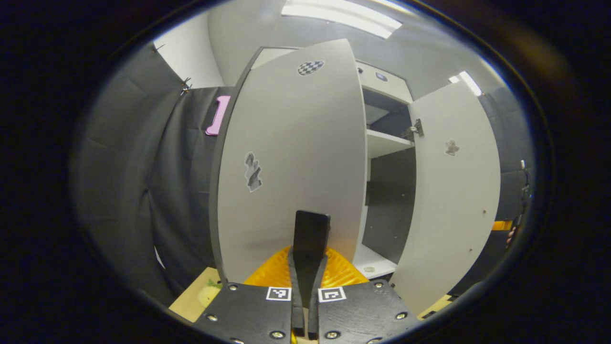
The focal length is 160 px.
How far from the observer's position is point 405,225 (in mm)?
121

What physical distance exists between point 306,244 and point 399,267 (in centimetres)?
10.9

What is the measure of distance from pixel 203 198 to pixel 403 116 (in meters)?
0.306

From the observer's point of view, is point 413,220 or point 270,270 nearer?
point 270,270

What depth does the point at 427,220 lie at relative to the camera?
9.3 centimetres

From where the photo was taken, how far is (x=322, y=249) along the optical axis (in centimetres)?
9.8

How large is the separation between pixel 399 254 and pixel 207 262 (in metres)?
0.287

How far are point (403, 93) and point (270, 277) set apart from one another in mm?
219

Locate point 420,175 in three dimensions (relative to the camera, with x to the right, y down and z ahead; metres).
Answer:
(0.107, 0.002, 0.111)

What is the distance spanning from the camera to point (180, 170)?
19.1cm

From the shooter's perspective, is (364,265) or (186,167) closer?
(364,265)

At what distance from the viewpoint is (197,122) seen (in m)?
0.212

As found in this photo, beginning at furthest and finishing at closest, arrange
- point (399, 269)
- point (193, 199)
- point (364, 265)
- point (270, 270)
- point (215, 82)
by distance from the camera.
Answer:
1. point (215, 82)
2. point (193, 199)
3. point (364, 265)
4. point (399, 269)
5. point (270, 270)

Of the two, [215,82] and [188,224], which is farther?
[215,82]

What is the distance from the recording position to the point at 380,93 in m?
0.117

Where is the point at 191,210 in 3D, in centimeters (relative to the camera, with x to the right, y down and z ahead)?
(-18.5, 6.9, 19.2)

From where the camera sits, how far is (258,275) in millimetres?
71

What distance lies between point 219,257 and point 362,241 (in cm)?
20.8

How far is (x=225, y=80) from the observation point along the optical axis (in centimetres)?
64.0

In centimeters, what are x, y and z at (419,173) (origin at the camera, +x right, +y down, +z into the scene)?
(10.7, 0.0, 11.3)

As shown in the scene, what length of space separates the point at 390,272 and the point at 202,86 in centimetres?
87.7

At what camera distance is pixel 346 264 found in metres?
0.085

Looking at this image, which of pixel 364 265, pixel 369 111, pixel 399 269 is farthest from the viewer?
pixel 369 111
